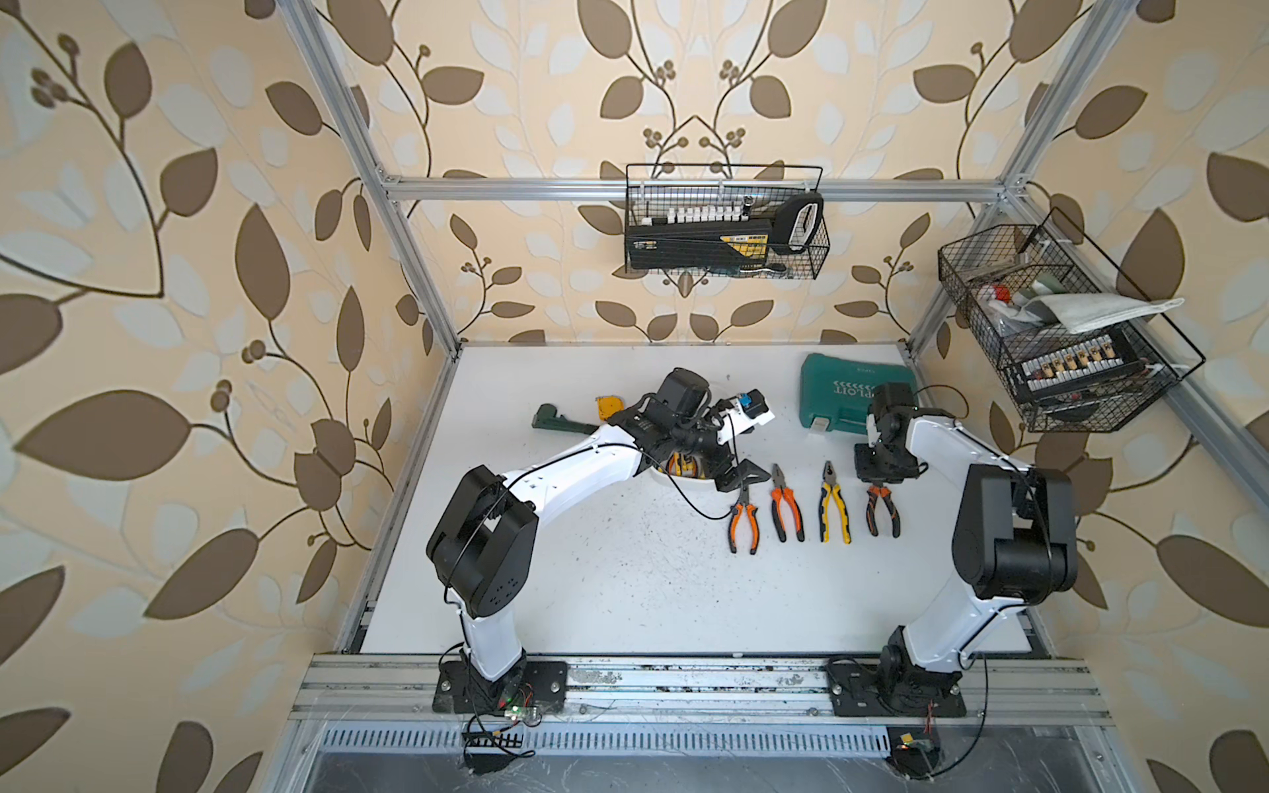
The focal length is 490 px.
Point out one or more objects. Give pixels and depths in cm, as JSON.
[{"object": "orange combination pliers", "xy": [780, 490], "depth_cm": 96.1}, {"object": "orange long nose pliers", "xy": [737, 508], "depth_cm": 93.5}, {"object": "aluminium frame post", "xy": [305, 23], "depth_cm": 72.7}, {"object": "white papers in basket", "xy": [1078, 312], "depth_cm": 64.8}, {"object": "socket set in right basket", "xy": [1088, 361], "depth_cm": 67.6}, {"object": "front aluminium rail", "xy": [346, 691], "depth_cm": 76.4}]
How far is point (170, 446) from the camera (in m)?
0.559
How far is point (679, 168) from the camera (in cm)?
92.1
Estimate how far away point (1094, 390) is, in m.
0.709
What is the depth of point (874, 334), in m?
1.239
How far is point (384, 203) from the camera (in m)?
0.945
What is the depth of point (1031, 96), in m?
0.825
